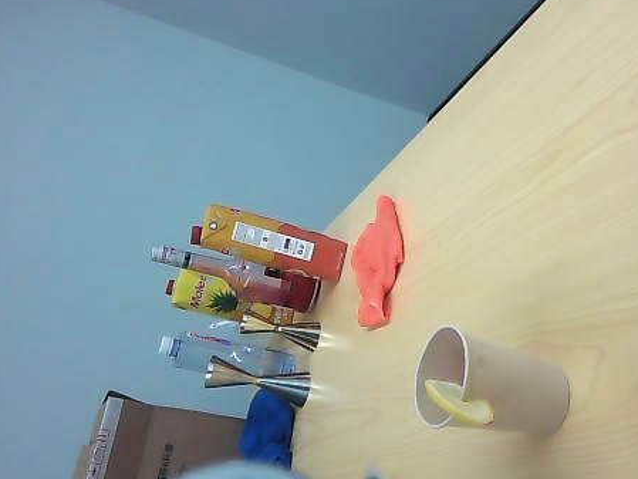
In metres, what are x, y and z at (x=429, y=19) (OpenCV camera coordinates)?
(0.389, -0.774, 2.250)

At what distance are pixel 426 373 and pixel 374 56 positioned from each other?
2175 millimetres

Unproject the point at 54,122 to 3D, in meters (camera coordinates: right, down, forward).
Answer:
(-0.923, -0.409, 2.352)

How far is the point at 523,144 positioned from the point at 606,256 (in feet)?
0.612

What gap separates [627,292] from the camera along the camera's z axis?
0.430 m

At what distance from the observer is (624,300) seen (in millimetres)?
431

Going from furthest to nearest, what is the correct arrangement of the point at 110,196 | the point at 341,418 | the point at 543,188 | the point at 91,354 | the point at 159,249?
the point at 110,196 > the point at 91,354 > the point at 159,249 > the point at 341,418 > the point at 543,188

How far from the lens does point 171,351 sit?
1.133m

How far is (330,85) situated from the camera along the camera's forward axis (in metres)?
2.719

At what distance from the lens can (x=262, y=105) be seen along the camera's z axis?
8.535 ft

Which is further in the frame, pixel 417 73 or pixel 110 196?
pixel 417 73

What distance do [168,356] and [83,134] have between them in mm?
1472

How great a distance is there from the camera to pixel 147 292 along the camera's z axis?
7.475 feet

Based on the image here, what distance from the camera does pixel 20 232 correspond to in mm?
2219

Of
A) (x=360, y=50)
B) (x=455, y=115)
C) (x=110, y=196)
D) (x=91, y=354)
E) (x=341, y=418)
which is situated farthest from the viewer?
(x=360, y=50)

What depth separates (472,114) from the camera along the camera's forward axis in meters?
0.742

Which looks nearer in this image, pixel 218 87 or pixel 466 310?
pixel 466 310

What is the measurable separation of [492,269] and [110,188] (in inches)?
77.21

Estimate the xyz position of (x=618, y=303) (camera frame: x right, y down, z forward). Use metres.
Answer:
(0.208, 0.044, 0.436)

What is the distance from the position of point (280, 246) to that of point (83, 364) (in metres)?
1.372

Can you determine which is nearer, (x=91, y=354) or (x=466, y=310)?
(x=466, y=310)

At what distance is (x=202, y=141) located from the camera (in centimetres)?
248.8

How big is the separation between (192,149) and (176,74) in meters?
0.313
